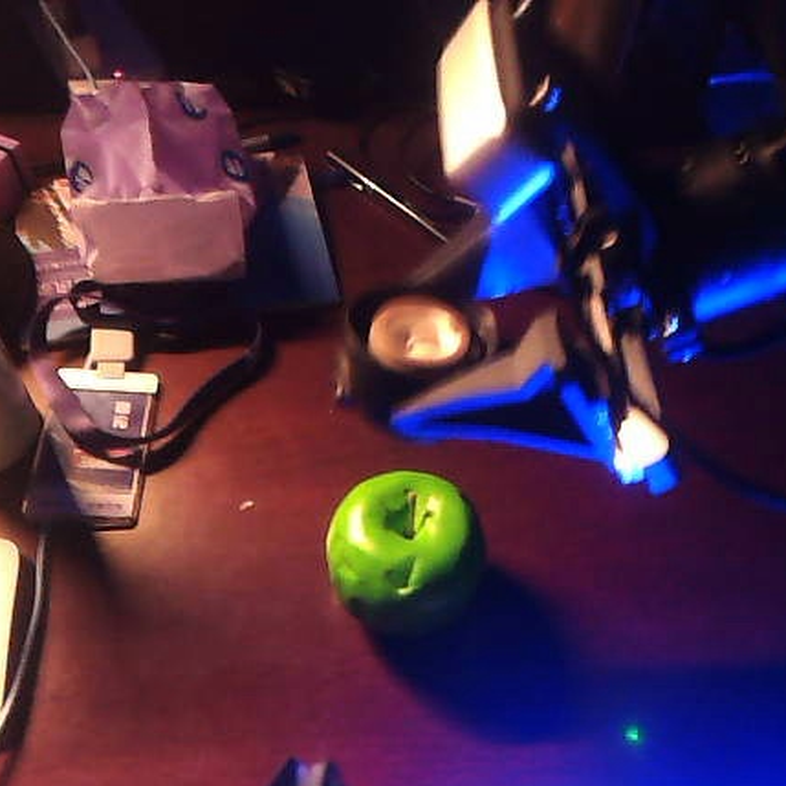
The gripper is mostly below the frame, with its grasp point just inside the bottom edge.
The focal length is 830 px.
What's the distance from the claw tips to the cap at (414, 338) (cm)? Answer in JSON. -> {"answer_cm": 24.7}
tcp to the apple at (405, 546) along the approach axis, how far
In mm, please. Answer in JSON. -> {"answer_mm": 257}
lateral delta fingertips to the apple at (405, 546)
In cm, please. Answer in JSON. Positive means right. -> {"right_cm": 1.5}
